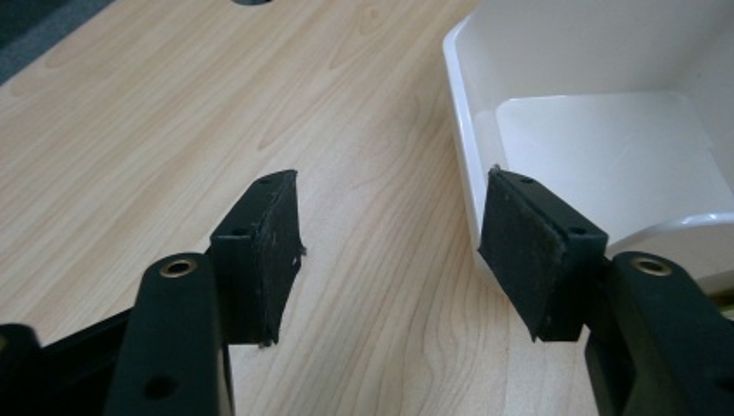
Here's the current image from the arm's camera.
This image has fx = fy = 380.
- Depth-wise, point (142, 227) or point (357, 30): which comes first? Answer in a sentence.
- When point (142, 227) and point (357, 30) are compared by distance to the camera, the closer is point (142, 227).
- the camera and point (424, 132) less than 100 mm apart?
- no
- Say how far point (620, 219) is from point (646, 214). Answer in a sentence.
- From point (620, 219) to point (646, 214) it is 15 mm.
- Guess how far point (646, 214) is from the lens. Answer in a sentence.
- The camera is separated from point (646, 214) by 200 mm.
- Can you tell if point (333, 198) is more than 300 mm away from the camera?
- no
